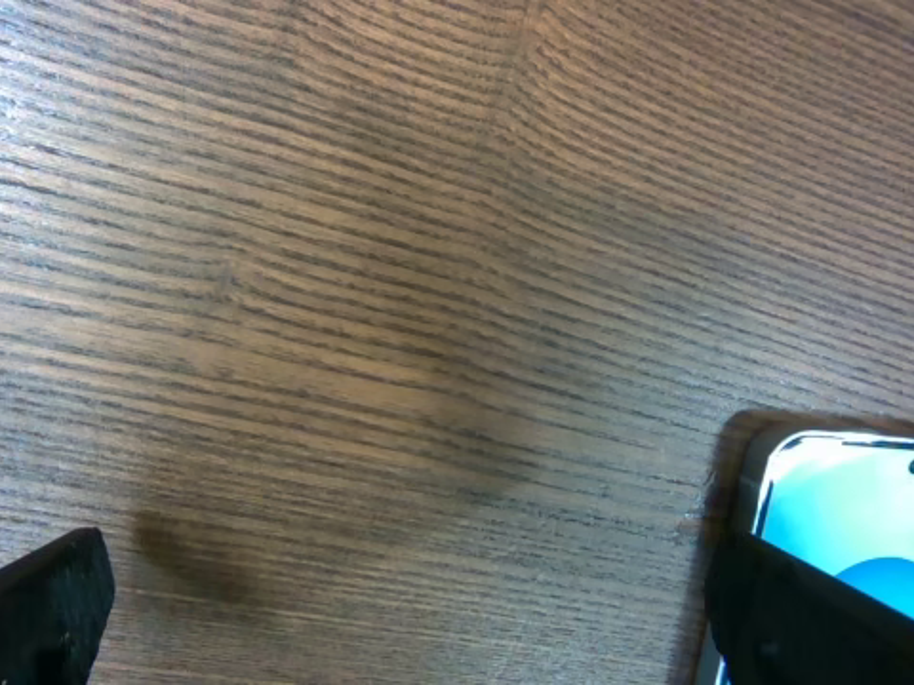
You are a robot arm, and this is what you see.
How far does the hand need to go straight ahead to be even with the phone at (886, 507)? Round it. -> About 3 cm along the axis.
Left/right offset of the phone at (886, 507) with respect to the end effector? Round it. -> 10 cm to the right.
